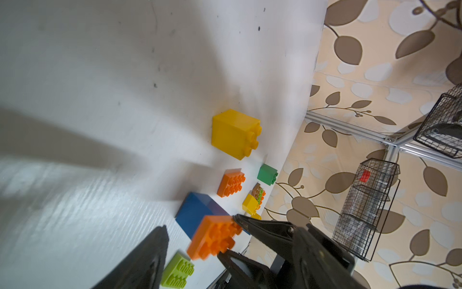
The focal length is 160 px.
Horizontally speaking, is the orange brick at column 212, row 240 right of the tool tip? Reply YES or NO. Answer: NO.
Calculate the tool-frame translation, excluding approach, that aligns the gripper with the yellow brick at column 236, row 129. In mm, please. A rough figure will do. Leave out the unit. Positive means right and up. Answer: 5, 33
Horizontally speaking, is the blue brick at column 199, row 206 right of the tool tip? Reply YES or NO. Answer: NO.
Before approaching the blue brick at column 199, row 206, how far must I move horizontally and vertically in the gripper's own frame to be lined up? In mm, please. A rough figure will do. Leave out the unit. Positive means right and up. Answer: -32, -40
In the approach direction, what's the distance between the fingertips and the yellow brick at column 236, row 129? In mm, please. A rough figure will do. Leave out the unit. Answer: 74
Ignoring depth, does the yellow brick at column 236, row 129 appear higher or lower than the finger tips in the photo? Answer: Higher.
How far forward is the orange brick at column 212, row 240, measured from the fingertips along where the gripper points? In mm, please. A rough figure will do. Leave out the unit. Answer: 33
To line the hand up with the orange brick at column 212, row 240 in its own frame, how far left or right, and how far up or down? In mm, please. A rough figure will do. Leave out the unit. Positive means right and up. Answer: -17, -53
